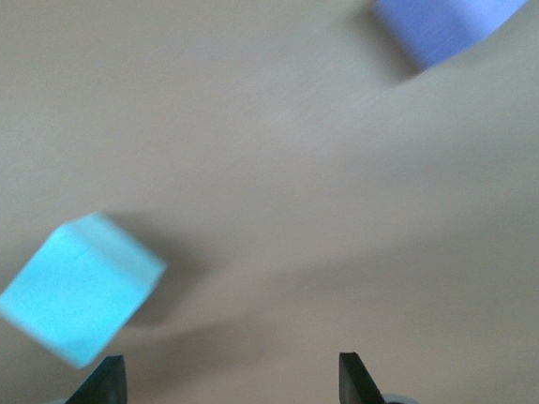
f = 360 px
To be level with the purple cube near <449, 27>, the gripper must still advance 6 centimetres.
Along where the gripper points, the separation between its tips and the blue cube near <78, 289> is 4 centimetres.
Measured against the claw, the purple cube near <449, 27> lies right.
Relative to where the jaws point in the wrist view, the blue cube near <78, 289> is 2 centimetres up.
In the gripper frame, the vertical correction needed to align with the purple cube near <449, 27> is 17 centimetres up.
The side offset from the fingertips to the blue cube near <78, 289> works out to 9 centimetres left.
